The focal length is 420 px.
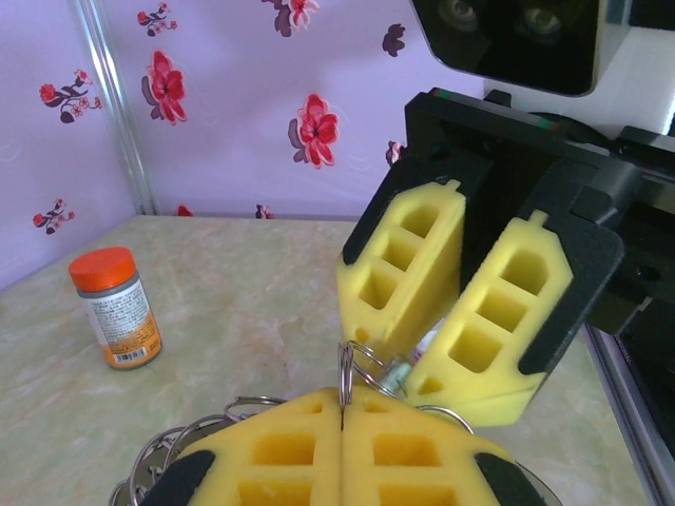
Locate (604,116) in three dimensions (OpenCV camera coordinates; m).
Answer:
(0.075, -0.038, 0.116)

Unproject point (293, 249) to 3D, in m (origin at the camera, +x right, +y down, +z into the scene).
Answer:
(-0.064, -0.005, 0.602)

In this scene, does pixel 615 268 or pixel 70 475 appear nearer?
pixel 615 268

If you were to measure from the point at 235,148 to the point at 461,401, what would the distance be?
70.2cm

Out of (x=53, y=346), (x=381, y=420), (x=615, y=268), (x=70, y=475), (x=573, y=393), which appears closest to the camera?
(x=381, y=420)

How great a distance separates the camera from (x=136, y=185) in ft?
2.610

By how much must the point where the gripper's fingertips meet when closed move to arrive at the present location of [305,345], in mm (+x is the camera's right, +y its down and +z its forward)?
(-33, 62, 314)

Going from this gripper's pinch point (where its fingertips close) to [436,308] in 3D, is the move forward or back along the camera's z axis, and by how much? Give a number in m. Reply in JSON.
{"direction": "forward", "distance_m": 0.040}

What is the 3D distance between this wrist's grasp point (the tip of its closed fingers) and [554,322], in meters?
0.051

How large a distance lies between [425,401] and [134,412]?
32.8cm

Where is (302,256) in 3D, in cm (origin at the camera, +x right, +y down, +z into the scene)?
(-4.9, 0.6, 58.0)

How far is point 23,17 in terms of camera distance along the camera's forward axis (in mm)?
589

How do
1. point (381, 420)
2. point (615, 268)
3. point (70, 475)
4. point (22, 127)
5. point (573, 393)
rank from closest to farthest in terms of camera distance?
point (381, 420) < point (615, 268) < point (70, 475) < point (573, 393) < point (22, 127)

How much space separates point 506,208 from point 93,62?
2.620ft

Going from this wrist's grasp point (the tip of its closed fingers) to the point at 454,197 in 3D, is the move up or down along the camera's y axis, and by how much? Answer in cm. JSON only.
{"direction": "up", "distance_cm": 4.5}

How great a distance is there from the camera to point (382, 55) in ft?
1.986

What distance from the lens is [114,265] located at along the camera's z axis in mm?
358

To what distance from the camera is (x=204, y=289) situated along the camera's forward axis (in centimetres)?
52.0

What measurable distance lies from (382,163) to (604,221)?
1.955ft

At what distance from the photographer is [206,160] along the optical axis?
2.492 feet

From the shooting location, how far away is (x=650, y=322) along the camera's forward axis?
0.332 metres

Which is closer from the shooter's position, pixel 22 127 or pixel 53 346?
pixel 53 346

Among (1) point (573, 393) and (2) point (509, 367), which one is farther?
(1) point (573, 393)

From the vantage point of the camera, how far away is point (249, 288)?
20.26 inches

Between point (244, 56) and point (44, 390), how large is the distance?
535 mm

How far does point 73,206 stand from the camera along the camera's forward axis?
0.676 m
